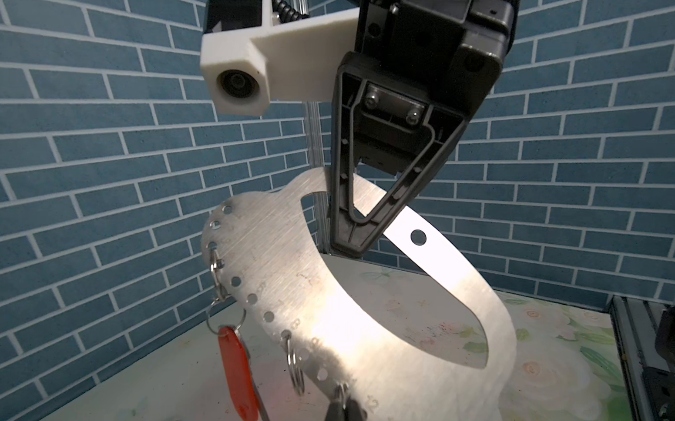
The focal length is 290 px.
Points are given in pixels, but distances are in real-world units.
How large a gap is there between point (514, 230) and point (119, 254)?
2.604 ft

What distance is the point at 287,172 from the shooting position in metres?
0.847

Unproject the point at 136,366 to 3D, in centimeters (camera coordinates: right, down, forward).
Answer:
(-36.3, 26.5, 50.9)

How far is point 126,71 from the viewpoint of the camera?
0.528 m

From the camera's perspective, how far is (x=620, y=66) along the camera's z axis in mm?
500

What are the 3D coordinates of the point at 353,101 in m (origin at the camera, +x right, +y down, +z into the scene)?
(0.007, -0.045, 0.137)

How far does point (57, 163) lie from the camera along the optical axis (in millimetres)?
458

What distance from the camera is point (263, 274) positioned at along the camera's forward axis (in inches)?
5.10

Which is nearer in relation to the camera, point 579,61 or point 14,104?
point 14,104

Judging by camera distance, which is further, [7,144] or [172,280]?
[172,280]

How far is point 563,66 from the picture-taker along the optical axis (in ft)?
1.776

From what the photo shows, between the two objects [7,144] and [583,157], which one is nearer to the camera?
[7,144]

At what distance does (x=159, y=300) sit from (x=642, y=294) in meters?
0.951

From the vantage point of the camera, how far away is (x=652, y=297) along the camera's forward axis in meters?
0.537

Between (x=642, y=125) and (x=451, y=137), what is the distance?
0.603m

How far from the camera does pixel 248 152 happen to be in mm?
734

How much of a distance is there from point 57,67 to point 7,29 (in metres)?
0.054
